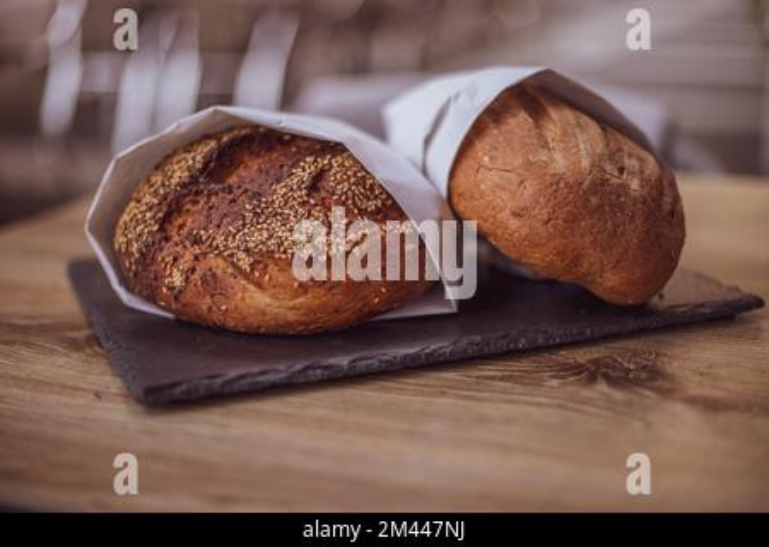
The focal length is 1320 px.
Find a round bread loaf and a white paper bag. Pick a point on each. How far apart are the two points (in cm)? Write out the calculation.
Round bread loaf: pixel (252, 236), depth ~ 67.8 cm
White paper bag: pixel (287, 123), depth ~ 71.6 cm
Difference in the image plane ~ 6.4 cm
Depth difference = 71.6 - 67.8 = 3.8 cm
Total distance = sqrt(difference in the image plane**2 + depth difference**2) = sqrt(6.4**2 + 3.8**2) = 7.4 cm
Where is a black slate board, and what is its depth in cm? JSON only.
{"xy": [376, 342], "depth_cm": 67.8}
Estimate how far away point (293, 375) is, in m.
0.64
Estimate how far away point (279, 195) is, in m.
0.69
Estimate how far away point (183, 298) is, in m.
0.69
